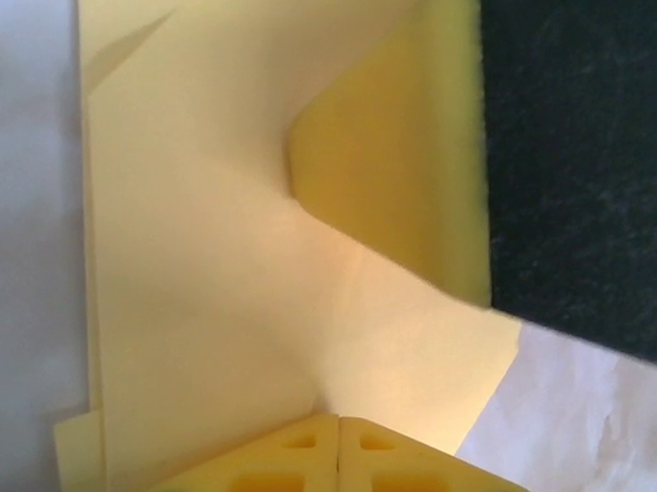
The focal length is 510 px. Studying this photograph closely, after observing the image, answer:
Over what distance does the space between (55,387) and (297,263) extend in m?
0.04

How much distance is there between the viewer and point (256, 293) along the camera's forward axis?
0.08 meters

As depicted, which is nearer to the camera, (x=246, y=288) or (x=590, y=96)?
(x=590, y=96)

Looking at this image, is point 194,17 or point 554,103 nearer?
point 554,103

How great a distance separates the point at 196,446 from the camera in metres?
0.08

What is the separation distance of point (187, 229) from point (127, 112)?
1.8cm

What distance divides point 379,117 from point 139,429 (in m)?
0.06

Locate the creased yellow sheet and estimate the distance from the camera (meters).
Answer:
[208, 319], 0.079 meters

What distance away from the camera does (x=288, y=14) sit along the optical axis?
82 mm

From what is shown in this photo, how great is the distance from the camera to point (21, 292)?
0.07 m

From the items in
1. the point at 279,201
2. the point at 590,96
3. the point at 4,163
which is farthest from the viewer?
the point at 279,201

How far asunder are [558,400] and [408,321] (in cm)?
6.5

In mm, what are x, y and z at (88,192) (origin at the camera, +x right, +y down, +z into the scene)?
(-32, -7, 68)

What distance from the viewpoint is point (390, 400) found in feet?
0.34

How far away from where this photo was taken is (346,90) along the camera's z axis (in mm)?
61

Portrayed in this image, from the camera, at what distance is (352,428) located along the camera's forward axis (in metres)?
0.08

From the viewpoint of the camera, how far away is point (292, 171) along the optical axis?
0.08 meters

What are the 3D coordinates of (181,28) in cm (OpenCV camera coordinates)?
(-2.1, -3.1, 7.3)
